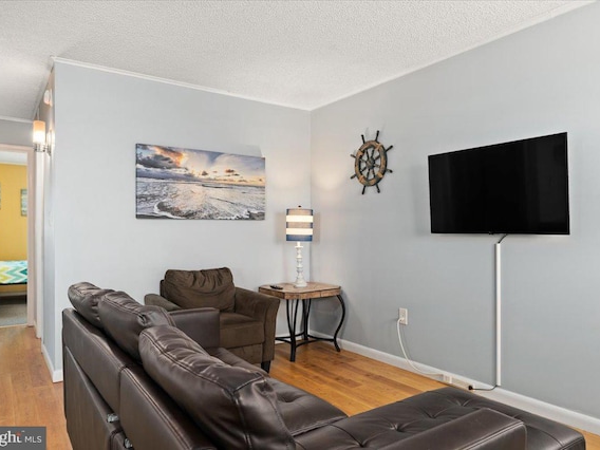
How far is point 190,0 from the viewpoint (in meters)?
2.68

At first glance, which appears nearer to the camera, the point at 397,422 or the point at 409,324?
the point at 397,422

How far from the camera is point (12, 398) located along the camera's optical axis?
324 centimetres

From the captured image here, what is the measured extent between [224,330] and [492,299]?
198 cm

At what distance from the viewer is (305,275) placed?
197 inches

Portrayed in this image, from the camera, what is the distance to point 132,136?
396 cm

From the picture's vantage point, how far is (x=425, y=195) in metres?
3.71

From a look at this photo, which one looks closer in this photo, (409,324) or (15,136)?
(409,324)

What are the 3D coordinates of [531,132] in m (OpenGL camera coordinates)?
(1.53, 0.61, -2.97)

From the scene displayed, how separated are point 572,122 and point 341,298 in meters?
2.57

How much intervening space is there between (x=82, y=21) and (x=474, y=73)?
272 centimetres

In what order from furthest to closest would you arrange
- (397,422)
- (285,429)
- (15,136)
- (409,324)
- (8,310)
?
1. (8,310)
2. (15,136)
3. (409,324)
4. (397,422)
5. (285,429)

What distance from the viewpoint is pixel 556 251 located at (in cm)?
283

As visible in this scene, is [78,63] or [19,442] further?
[78,63]

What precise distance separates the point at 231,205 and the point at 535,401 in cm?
299

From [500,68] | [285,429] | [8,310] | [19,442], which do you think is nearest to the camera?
[285,429]

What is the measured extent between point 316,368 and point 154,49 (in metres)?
2.87

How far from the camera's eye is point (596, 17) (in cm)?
264

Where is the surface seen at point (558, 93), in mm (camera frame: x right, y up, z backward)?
(1630, 829, -2830)

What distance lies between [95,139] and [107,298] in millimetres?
2284

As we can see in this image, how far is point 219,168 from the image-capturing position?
4361 mm

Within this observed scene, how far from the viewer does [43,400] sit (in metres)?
3.19

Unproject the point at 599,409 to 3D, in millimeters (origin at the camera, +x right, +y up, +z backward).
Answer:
(1753, -1079, -2619)
